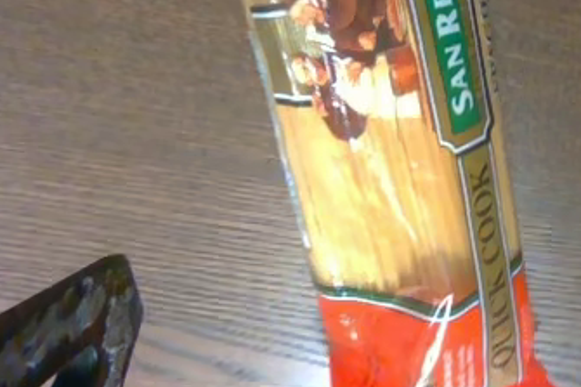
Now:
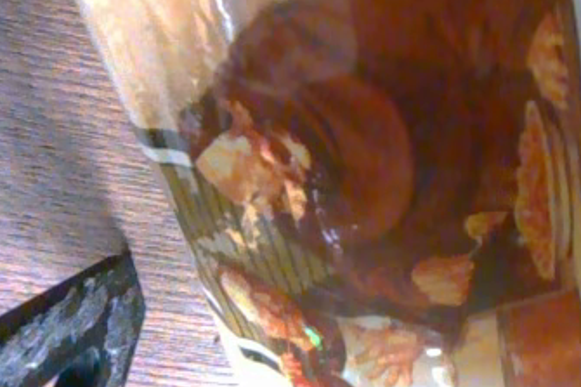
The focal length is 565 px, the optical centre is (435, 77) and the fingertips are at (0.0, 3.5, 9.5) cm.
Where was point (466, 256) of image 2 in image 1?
[373, 31]
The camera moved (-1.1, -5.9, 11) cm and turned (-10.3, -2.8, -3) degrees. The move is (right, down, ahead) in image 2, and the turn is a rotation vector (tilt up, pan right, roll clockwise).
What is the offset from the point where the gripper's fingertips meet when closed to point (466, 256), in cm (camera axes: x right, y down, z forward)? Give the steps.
Match in image 1: (373, 31)
Lens distortion: small
Without the rotation = (373, 31) rotated by (10.3, 2.8, 3) degrees = (405, -76)
Parallax in y = -76 - 256 = -332 px
Pixels from centre = -76 - 77 = -153 px
Depth = (focal length * move down - pixels from centre * move ahead) / parallax = (565 * (-5.9) - (-153) * 11) / (-332) = (-3333.5 - (-1683)) / (-332) = -1650.5 / (-332) = 5.0 cm
Right of the camera = (x - centre x) * depth / focal length = (466 - 435) * 5.0 / 565 = 0.3 cm
Down from the camera = (y - centre y) * depth / focal length = (256 - 77) * 5.0 / 565 = 1.6 cm
Offset = (right, down, depth) - fingertips = (0.3, 1.6, 5.0) - (0.0, 3.5, 9.5) = (0.3, -1.9, -4.5) cm
Is that point where the fingertips would close? no
